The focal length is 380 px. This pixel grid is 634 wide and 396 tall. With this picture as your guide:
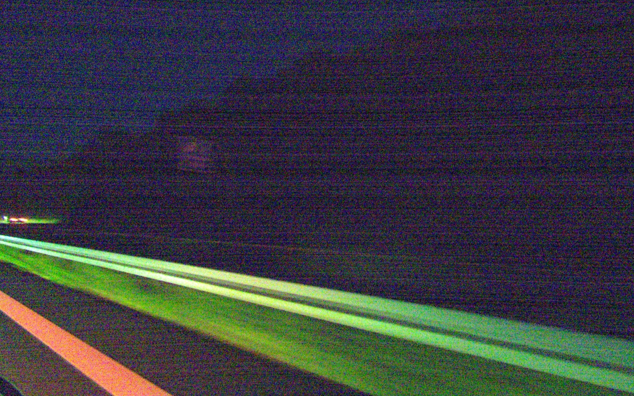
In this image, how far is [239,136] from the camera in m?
46.4

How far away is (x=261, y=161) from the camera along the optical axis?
4012cm

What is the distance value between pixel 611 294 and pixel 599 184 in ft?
69.8

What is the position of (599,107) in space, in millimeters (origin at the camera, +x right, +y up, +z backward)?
(15812, 4910, -21577)

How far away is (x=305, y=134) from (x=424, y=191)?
1417 centimetres

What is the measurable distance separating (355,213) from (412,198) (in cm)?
548

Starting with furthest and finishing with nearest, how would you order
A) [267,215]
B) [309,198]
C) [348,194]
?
1. [267,215]
2. [309,198]
3. [348,194]

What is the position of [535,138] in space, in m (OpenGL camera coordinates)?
(13.54, 3.60, -23.82)

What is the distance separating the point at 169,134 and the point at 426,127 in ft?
103

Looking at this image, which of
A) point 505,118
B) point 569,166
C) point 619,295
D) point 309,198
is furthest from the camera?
point 309,198

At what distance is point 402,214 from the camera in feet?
97.2

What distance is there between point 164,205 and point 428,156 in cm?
3921

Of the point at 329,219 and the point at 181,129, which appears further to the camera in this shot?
the point at 181,129

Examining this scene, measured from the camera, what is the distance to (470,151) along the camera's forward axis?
25.0m

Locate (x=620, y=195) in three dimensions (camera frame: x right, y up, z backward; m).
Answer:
(16.76, 0.11, -21.23)

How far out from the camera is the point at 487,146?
26292 mm

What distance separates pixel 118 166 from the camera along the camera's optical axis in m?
62.8

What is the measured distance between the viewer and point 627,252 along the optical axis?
1702cm

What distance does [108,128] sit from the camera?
6704cm

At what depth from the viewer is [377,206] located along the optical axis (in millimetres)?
30981

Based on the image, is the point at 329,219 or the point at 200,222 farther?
the point at 200,222

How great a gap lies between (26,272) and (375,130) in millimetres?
23452

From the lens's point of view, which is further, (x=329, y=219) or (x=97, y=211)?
(x=97, y=211)
